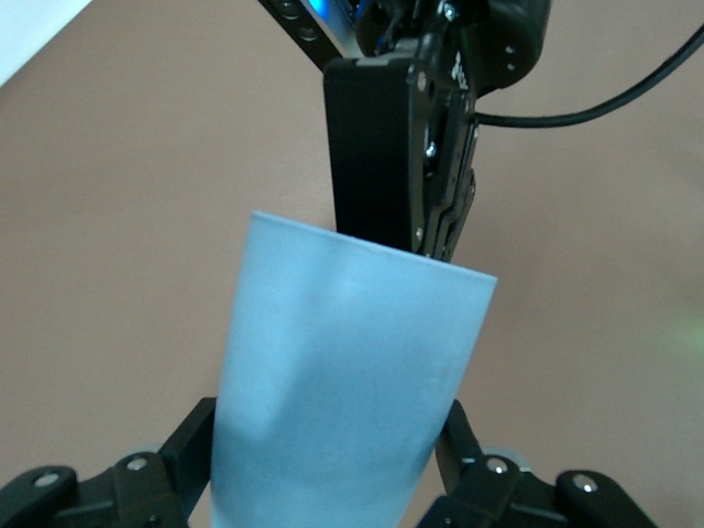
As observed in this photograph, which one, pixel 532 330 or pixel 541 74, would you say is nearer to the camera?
pixel 532 330

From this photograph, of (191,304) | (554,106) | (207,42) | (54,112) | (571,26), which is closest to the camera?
(191,304)

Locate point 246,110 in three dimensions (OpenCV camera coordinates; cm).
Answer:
(-13.7, -20.0, 53.7)

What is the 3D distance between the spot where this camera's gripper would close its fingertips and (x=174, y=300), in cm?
35.4

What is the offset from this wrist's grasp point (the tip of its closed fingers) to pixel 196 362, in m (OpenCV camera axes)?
(-0.159, 0.037, 0.287)

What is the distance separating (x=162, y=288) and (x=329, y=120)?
0.398 meters

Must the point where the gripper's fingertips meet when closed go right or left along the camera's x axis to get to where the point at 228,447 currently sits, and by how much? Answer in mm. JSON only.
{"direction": "left", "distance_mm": 25}

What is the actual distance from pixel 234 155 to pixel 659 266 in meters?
0.577

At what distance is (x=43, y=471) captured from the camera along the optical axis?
0.102m

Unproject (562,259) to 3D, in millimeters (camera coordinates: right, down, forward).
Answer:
(269, -13, 551)

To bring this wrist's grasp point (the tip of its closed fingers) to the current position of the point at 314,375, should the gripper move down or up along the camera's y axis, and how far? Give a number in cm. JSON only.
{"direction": "up", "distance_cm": 3.7}

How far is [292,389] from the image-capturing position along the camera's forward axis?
0.101 meters

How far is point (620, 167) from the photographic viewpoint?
603 millimetres

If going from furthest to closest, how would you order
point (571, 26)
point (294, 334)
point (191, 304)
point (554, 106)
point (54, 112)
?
point (571, 26)
point (554, 106)
point (54, 112)
point (191, 304)
point (294, 334)

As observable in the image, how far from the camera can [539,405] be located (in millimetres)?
497

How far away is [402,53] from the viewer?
0.130 m

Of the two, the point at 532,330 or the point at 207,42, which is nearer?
the point at 532,330

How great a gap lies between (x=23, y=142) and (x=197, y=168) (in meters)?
0.194

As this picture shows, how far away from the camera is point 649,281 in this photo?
0.564 m

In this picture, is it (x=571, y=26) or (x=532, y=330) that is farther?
(x=571, y=26)

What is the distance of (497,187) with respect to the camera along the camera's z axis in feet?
1.845

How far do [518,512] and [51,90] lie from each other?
0.630 metres

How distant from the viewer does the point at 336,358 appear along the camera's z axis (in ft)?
0.321

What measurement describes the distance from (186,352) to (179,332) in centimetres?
2.3

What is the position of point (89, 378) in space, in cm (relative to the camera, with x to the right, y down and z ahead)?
(-27.2, 11.3, 43.2)

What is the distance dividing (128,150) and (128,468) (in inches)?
19.09

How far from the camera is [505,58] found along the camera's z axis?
0.159 meters
